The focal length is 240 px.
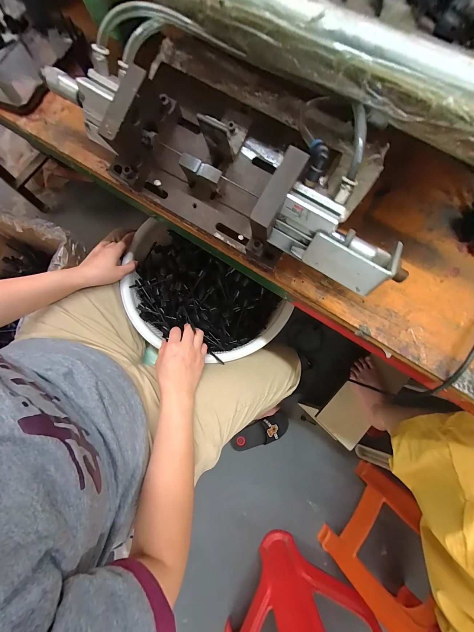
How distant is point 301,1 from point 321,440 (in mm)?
1065

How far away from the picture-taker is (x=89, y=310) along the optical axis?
17.03 inches

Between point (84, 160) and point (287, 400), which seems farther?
point (287, 400)

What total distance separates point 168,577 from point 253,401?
0.248 metres

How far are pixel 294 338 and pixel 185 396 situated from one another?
729mm

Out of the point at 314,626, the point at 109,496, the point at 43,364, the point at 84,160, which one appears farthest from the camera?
the point at 314,626

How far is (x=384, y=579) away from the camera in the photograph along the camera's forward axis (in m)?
0.809

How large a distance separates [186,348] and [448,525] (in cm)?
51.3

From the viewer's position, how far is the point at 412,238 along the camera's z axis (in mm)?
325

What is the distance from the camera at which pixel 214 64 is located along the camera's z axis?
32.4 centimetres

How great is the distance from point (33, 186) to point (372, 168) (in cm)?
149.6

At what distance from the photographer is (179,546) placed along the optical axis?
26.2 centimetres

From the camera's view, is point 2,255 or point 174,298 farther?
point 2,255

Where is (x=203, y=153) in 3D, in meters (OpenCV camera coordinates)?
(-0.043, -0.199, 0.309)

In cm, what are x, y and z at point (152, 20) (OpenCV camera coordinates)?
(-7.8, -27.1, 23.4)

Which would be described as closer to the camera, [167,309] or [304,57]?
[304,57]

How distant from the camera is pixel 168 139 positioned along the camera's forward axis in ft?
0.976

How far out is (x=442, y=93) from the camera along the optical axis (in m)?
0.196

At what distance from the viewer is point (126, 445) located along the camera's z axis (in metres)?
0.303

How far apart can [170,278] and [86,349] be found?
184 millimetres

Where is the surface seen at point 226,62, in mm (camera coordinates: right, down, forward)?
(-14, -317, 320)

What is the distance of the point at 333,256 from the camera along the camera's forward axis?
235 millimetres

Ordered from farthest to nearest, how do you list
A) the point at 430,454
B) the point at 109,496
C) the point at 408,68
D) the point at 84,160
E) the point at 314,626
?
the point at 314,626, the point at 430,454, the point at 84,160, the point at 109,496, the point at 408,68
